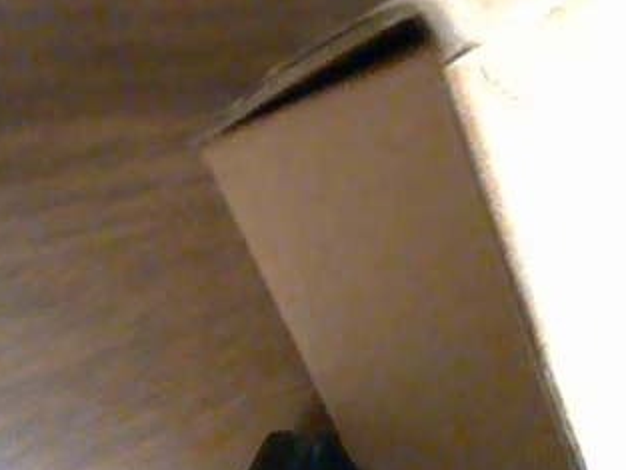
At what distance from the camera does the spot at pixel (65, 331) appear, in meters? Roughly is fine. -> Depth: 0.12 m.
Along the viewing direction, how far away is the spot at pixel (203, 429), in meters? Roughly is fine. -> It's 0.15 m away.
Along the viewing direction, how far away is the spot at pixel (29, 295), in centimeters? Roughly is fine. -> Roughly 11 cm from the viewpoint.
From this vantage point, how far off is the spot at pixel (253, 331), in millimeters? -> Around 153 mm.
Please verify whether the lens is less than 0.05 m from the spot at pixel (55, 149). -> No
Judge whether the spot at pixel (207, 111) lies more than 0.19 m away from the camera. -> No
